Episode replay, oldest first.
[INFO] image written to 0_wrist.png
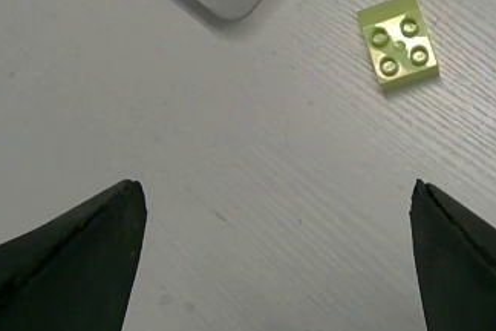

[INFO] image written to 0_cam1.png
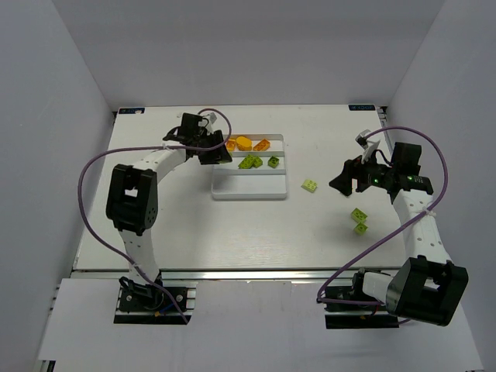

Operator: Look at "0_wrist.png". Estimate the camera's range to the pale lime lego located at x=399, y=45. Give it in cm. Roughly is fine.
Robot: The pale lime lego located at x=399, y=45 sits about 31 centimeters away.
